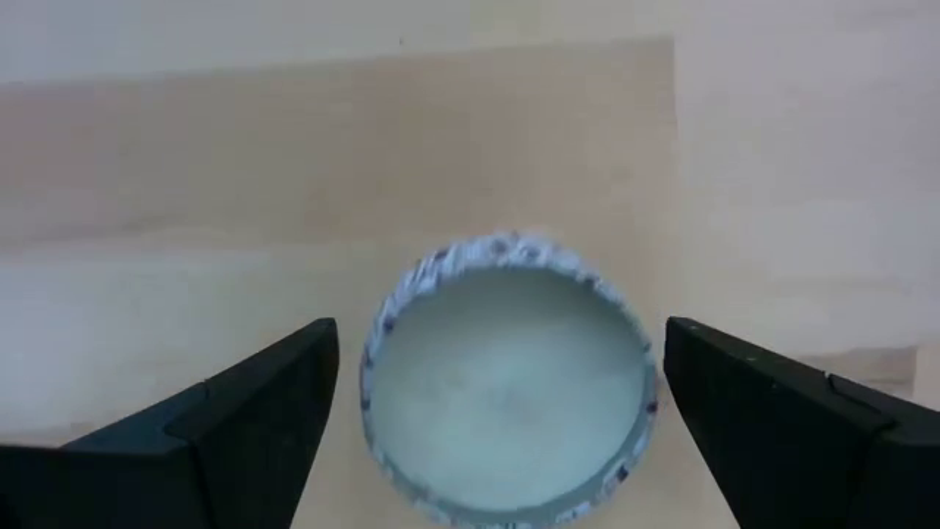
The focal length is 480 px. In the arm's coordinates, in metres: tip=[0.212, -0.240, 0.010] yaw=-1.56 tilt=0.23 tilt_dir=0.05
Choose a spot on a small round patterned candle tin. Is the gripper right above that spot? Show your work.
Small round patterned candle tin: at (507, 369)
Where the gripper would land: (514, 346)
Gap right in the picture: about -0.003 m
Gap up in the picture: about 0.000 m
Picture right, in the arm's axes = (cos(yaw), sin(yaw)) = (cos(-1.56), sin(-1.56)) = (0.011, -1.000)
Picture up, in the arm's axes = (-sin(yaw), cos(yaw)) = (1.000, 0.011)
Move = gap right * picture right + gap up * picture up = -0.003 * (0.011, -1.000) + 0.000 * (1.000, 0.011) = (0.000, 0.003) m
New position = tip + move = (0.212, -0.240) + (0.000, 0.003) = (0.212, -0.237) m
Length of the move = sqrt(0.000^2 + 0.003^2) = 0.003 m
Lined up (within 0.02 m)? 0.003 < 0.02, so yes
